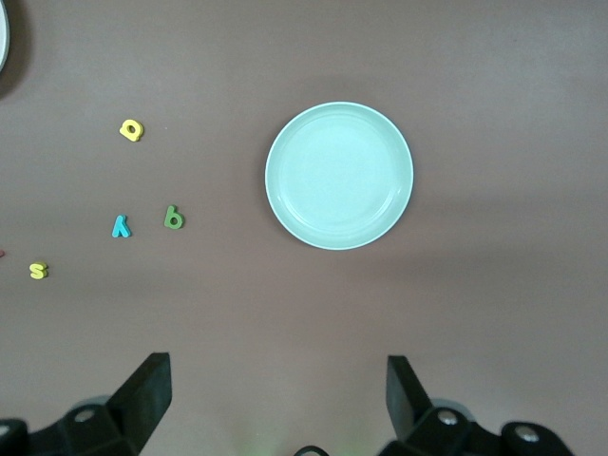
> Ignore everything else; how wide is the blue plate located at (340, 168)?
19.8 cm
